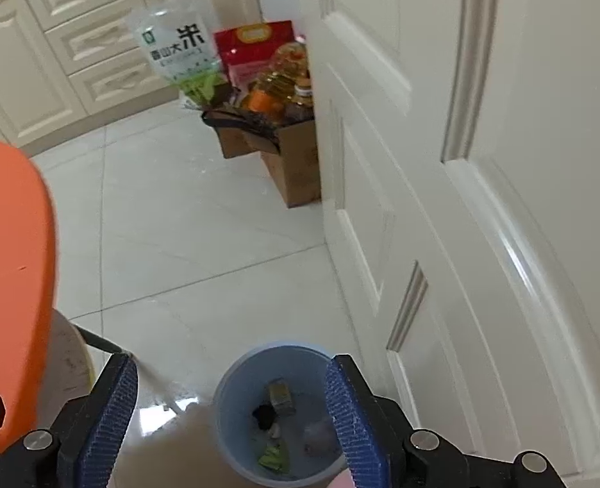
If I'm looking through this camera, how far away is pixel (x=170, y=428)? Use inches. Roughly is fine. 33
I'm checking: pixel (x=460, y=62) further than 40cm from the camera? no
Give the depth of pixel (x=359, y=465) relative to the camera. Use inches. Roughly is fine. 3
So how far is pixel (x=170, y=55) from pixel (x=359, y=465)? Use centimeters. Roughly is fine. 153
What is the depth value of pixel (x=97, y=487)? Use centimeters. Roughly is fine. 6
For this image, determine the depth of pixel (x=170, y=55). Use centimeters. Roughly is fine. 132
